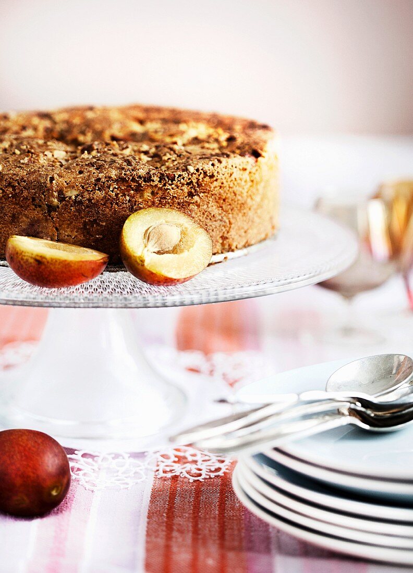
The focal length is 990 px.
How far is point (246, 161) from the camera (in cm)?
65.7
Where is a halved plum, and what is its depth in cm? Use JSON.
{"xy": [52, 261], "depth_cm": 56.0}
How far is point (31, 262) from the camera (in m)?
0.562
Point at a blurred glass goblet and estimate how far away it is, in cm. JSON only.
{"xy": [365, 262], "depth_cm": 81.2}
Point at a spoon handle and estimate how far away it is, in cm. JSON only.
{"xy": [275, 435], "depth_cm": 47.3}
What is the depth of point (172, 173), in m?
0.616
